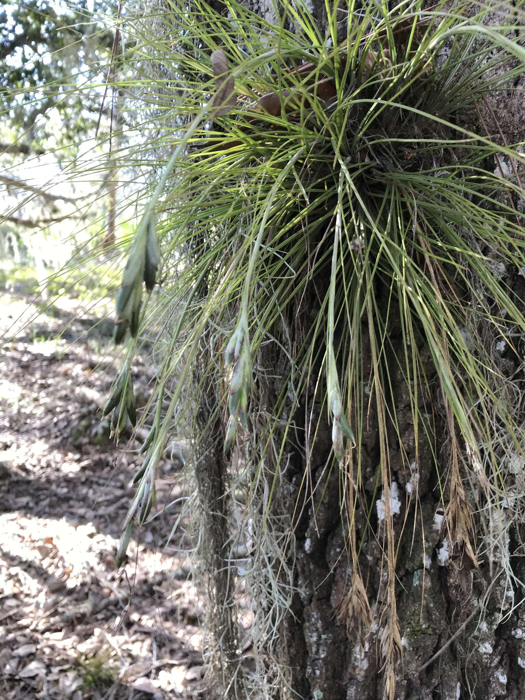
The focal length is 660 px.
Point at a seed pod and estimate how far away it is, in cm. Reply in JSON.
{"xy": [151, 256], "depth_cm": 25.8}
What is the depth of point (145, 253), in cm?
25.7
